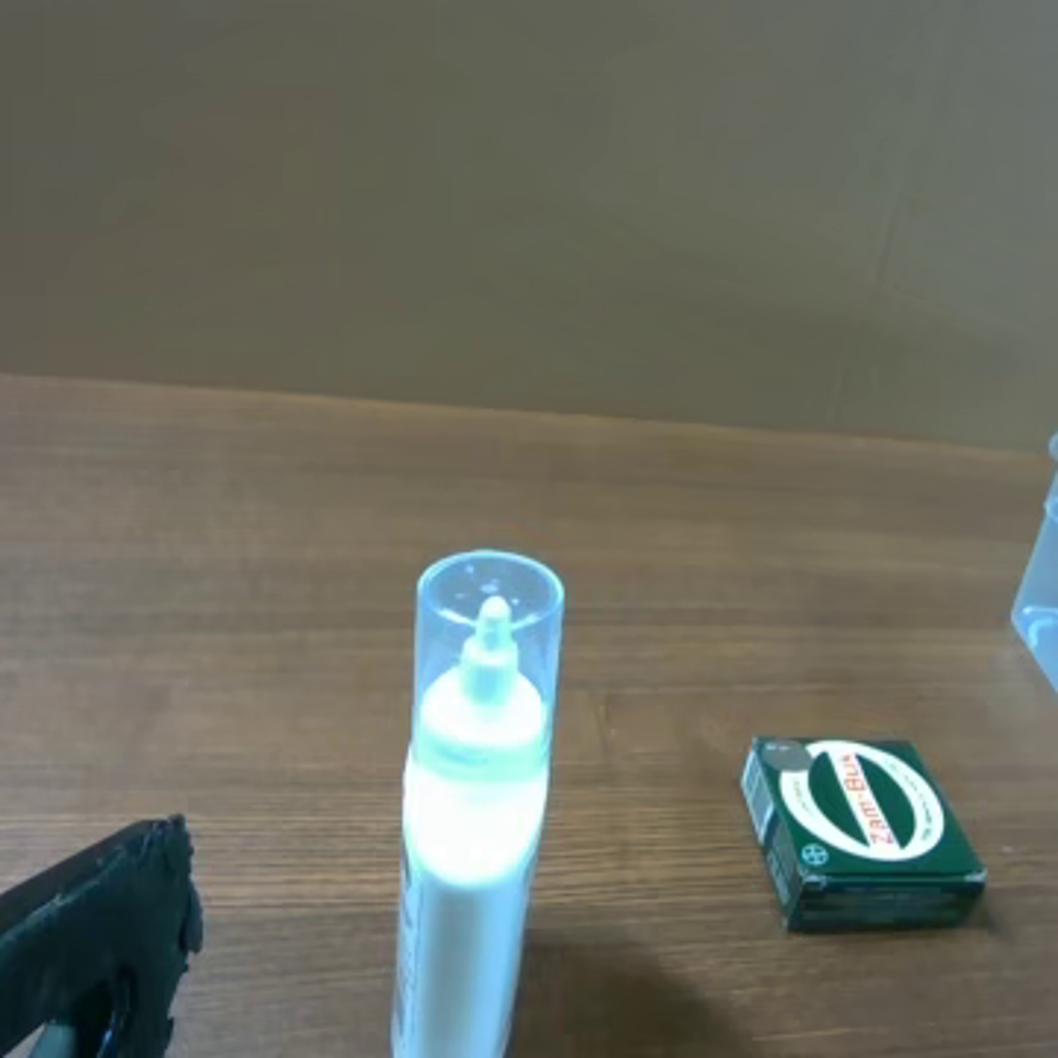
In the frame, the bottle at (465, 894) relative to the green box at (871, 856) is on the left.
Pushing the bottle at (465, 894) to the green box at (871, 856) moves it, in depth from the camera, farther
